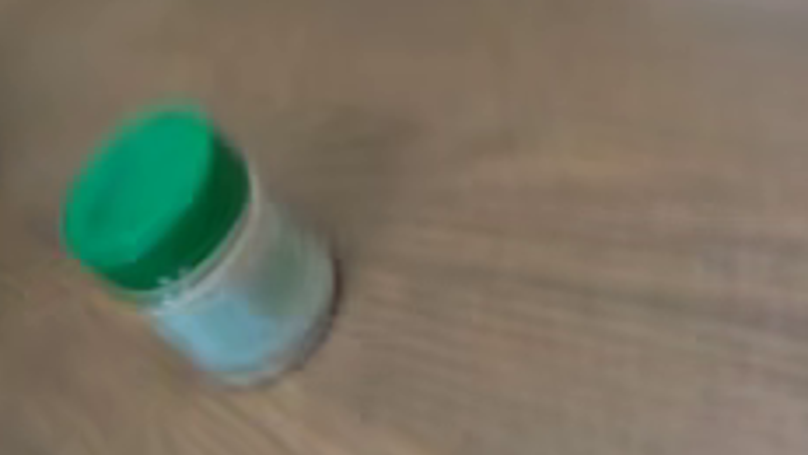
Question: Tell me how long the green-lidded jar @ (190, 243) is, end to end.
A. 10 centimeters
B. 3 centimeters
C. 1 centimeter
D. 5 centimeters
Answer: A.

Question: How wide does the green-lidded jar @ (190, 243) measure?
A. 6 centimeters
B. 11 centimeters
Answer: A.

Question: What's the distance to the green-lidded jar @ (190, 243) from the camera position?
A. 21 centimeters
B. 12 centimeters
C. 7 centimeters
D. 37 centimeters
Answer: D.

